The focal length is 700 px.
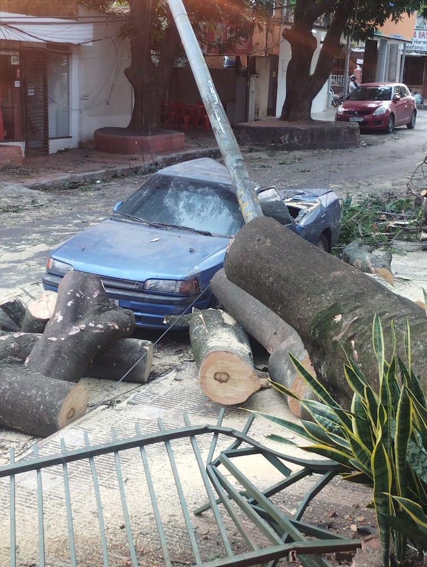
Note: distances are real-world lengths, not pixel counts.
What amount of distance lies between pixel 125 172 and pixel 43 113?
397cm

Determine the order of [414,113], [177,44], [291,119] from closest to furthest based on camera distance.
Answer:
1. [177,44]
2. [291,119]
3. [414,113]

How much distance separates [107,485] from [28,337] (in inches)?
83.5

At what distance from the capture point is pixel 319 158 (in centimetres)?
2083

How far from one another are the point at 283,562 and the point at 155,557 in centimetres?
62

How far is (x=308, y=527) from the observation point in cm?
291

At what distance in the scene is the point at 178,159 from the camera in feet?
62.5

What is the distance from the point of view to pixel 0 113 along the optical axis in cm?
1778

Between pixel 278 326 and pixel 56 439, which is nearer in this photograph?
pixel 56 439

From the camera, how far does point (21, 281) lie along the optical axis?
8375mm

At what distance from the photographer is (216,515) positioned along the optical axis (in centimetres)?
284

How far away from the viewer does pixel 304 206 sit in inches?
359

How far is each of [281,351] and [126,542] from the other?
7.58ft

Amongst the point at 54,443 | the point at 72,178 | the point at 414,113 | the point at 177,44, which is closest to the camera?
the point at 54,443

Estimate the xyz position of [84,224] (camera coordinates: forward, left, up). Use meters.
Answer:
(11.60, 2.15, 0.99)

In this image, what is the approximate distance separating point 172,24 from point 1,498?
17.4m

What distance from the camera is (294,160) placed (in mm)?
20250

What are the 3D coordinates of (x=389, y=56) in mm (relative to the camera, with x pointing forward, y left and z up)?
(43688, -11054, 14274)

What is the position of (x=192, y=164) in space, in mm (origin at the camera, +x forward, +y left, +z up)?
(8891, 273, 1516)

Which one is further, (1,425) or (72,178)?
(72,178)

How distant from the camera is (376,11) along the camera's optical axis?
75.9 ft

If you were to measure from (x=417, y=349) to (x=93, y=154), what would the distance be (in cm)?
1723
